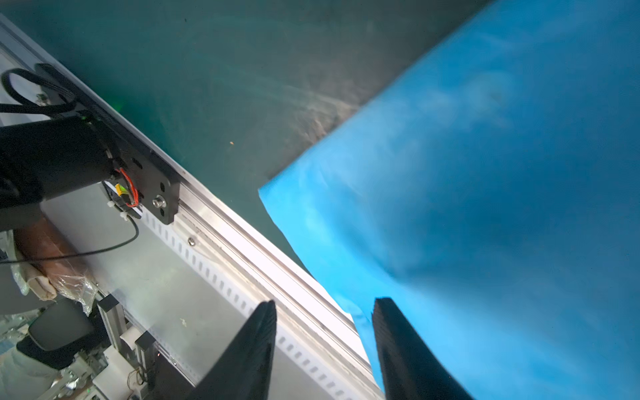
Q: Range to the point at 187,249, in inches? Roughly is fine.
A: approximately 10 inches
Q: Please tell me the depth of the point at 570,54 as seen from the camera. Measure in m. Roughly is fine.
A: approximately 0.07 meters
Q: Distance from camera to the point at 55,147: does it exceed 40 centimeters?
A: no
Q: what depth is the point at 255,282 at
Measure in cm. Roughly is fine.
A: approximately 22 centimeters
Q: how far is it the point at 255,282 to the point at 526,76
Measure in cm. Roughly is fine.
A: approximately 22 centimeters
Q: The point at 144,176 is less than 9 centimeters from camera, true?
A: no
